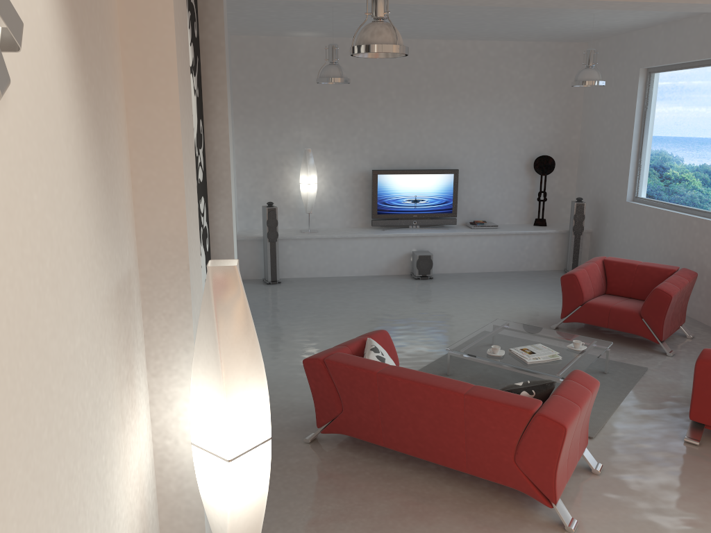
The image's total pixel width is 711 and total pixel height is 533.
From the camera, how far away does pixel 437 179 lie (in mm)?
9564

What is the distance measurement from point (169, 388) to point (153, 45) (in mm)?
1381

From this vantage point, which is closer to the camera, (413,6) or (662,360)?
(662,360)

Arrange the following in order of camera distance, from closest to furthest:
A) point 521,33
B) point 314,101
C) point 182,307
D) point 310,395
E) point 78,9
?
point 78,9 → point 182,307 → point 310,395 → point 521,33 → point 314,101

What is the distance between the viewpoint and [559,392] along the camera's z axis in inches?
146

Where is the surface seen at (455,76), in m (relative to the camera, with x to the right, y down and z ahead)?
(1.53, -2.92, 9.48)

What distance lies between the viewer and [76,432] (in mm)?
1667

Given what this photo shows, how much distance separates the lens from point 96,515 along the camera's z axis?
1827 mm

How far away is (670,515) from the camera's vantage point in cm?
368

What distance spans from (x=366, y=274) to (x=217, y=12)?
5149mm

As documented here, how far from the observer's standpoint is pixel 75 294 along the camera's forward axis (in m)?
1.69

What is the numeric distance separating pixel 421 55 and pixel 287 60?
79.3 inches

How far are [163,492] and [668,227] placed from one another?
7158 mm

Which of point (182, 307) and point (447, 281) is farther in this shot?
point (447, 281)

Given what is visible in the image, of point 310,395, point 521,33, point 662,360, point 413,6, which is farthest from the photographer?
point 521,33

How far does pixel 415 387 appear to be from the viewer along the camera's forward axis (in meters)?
3.78

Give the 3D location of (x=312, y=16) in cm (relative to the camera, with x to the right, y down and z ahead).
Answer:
(-50, -296, 727)

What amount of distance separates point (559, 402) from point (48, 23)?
312cm

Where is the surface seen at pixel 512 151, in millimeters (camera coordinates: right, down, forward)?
(2521, -1842, 9870)

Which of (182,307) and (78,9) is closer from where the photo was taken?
(78,9)

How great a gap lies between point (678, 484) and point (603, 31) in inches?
258

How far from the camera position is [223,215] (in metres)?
5.24

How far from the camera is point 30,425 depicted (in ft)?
4.45
